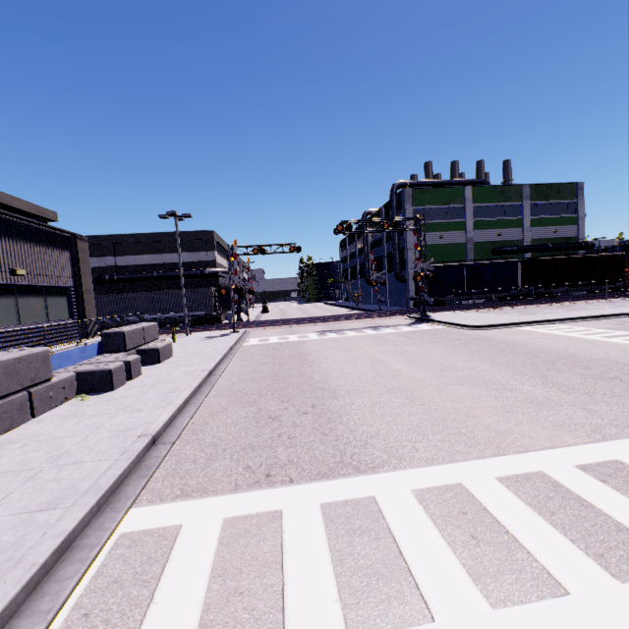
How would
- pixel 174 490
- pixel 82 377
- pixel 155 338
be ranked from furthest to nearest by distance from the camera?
pixel 155 338 → pixel 82 377 → pixel 174 490

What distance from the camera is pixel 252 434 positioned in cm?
719

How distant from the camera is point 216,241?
38531 mm

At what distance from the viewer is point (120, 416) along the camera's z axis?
325 inches

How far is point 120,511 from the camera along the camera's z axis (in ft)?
15.5

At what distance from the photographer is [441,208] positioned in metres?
39.9

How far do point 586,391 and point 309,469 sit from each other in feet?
25.9

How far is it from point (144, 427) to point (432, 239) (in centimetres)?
3958

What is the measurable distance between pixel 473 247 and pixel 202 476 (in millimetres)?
42934

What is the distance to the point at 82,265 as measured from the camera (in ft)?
50.2

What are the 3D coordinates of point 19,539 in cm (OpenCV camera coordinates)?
(-378, 287, 402)

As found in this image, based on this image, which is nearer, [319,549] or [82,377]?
[319,549]

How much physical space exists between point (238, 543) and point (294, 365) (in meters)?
9.91

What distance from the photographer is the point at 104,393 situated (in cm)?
1052

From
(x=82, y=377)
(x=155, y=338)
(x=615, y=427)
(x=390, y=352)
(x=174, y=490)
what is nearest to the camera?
(x=174, y=490)

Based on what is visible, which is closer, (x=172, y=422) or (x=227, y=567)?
(x=227, y=567)

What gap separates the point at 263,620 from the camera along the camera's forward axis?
3059mm

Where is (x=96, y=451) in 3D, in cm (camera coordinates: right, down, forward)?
(-437, 275, 632)

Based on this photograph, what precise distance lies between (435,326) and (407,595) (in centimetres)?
2156

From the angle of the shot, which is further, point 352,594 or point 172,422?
point 172,422

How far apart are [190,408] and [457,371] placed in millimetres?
8962

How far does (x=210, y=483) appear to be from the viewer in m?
5.41

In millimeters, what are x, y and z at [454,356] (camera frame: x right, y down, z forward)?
(6001, 1790, 13477)
